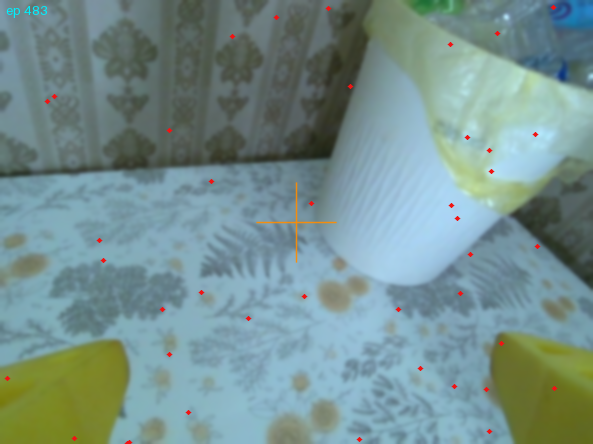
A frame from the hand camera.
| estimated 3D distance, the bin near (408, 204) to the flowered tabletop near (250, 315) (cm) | 21 |
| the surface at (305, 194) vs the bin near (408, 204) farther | surface at (305, 194) |
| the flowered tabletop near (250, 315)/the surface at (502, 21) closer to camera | surface at (502, 21) |
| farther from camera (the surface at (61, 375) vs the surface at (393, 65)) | surface at (393, 65) |
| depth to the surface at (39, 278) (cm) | 36 |
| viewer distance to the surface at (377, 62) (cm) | 36 |
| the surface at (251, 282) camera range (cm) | 43 |
